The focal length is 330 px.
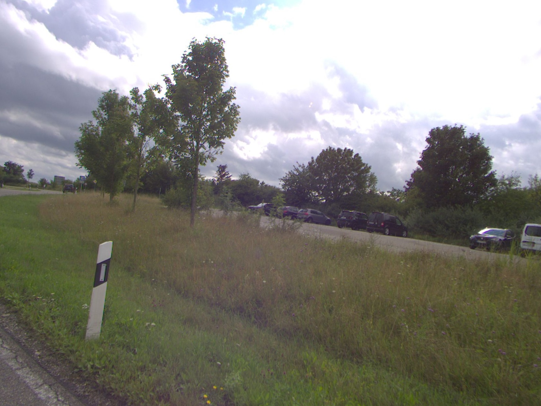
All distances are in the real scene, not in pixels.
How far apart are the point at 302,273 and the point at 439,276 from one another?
250 centimetres

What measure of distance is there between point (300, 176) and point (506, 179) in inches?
958

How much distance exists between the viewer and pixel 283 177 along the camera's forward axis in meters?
52.1

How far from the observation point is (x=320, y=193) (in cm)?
4491

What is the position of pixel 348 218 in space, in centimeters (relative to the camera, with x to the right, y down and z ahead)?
(694, 131, 3008)

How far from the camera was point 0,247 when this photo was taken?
6861 millimetres

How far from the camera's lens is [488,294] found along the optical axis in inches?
232

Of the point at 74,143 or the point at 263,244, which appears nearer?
the point at 263,244

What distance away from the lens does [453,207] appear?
27695mm

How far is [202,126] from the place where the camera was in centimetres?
1123

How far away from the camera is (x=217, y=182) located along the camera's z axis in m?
69.4

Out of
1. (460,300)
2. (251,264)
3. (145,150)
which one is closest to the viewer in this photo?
(460,300)

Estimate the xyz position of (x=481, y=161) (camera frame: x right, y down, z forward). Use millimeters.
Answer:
(20185, -3800, 32421)

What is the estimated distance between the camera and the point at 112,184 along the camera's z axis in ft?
73.2

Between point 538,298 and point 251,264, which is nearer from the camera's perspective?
point 538,298

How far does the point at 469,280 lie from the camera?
6.00m

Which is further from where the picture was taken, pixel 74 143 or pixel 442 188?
pixel 442 188

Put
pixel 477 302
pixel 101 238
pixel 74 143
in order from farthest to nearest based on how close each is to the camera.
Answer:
pixel 74 143 > pixel 101 238 > pixel 477 302

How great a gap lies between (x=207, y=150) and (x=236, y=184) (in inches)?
1719

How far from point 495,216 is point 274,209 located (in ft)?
70.4

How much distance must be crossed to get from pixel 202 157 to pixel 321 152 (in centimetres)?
3574

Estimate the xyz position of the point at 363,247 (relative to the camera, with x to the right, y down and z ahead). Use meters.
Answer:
(2.74, 1.26, 9.89)

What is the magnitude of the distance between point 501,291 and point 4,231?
12.1m
